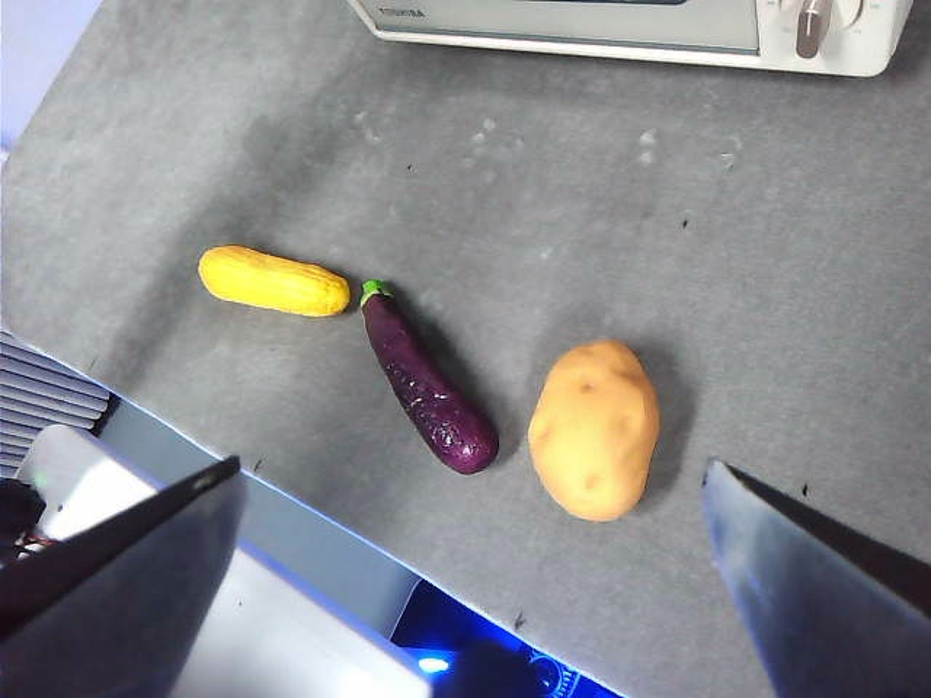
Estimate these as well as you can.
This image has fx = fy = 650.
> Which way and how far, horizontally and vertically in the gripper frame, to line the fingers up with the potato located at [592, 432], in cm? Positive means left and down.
[-5.7, 8.2]
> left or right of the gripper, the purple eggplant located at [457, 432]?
left
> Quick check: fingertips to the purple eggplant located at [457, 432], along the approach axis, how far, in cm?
21.6
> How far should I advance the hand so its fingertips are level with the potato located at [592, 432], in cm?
16.7
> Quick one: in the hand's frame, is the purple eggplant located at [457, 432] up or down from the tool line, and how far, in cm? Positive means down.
10.9
